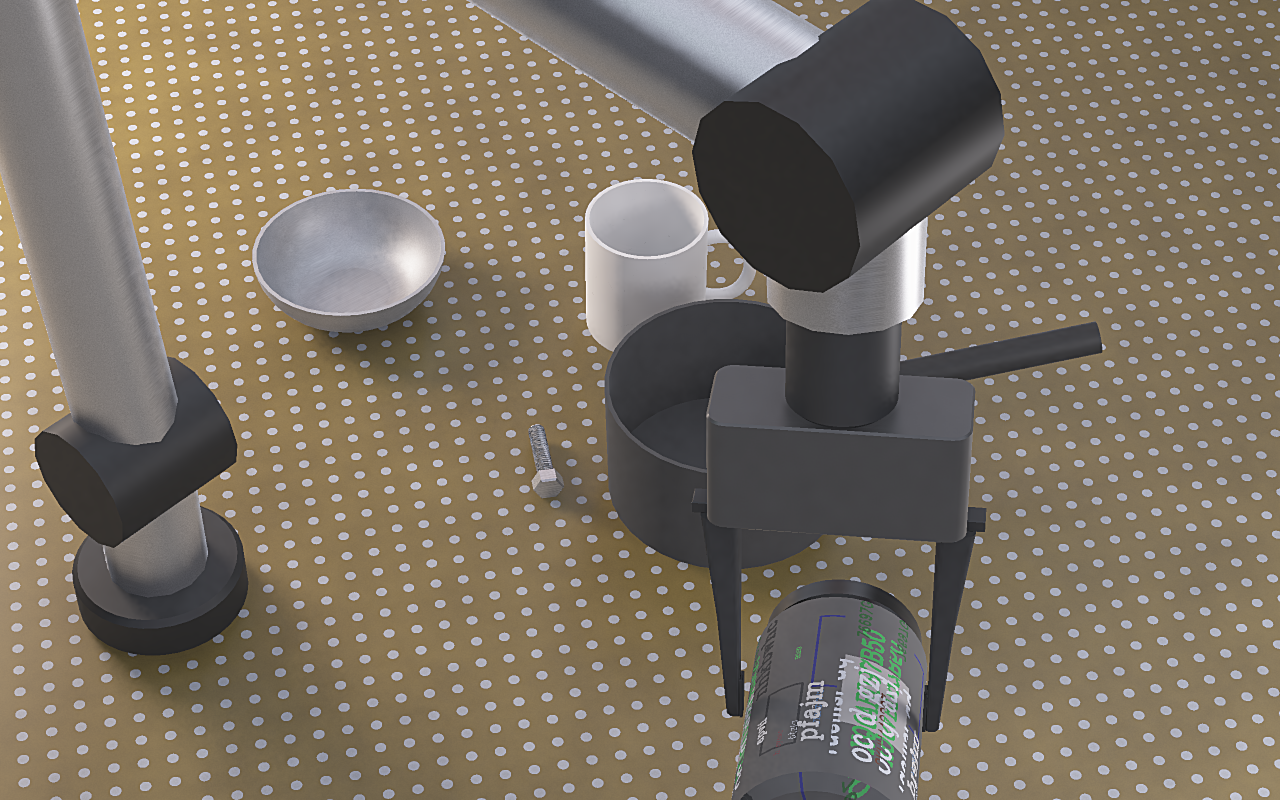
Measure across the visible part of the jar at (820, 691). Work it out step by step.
Physical size ~ 8.2 cm
Edges: (750, 686), (923, 700)
Apparent size = sqrt((923 - 750)**2 + (700 - 686)**2) = 174 px
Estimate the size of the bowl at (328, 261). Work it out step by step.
Physical size ~ 14.1 cm
Edges: (252, 261), (443, 261)
Apparent size = 443 - 252 = 191 px
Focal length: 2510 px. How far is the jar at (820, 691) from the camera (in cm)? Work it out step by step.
Distance from the camera = focal length * physical size / apparent size = 2510 * 8.2 / 174 = 118.3 cm
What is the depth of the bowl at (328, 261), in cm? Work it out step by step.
Distance from the camera = focal length * physical size / apparent size = 2510 * 14.1 / 191 = 185.3 cm
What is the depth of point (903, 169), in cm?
96.5
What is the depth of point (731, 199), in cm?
99.9
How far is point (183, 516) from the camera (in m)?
1.59
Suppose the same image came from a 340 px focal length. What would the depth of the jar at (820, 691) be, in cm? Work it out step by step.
Distance from the camera = focal length * physical size / apparent size = 340 * 8.2 / 174 = 16.0 cm
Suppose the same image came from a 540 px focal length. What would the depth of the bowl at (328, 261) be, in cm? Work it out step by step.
Distance from the camera = focal length * physical size / apparent size = 540 * 14.1 / 191 = 39.9 cm
